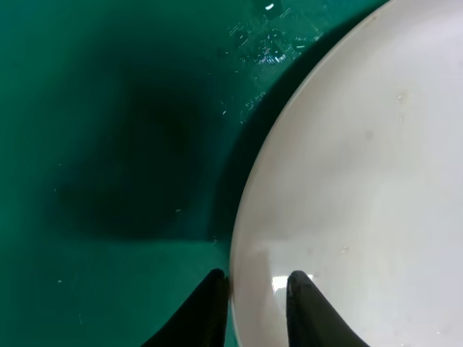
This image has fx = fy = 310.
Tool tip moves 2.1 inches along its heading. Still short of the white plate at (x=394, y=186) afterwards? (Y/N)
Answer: N.
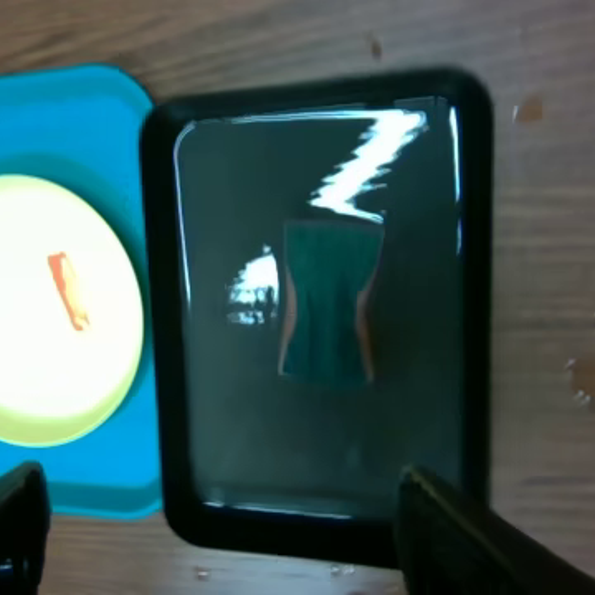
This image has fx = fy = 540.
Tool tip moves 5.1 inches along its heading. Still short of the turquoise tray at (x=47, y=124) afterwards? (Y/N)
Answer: Y.
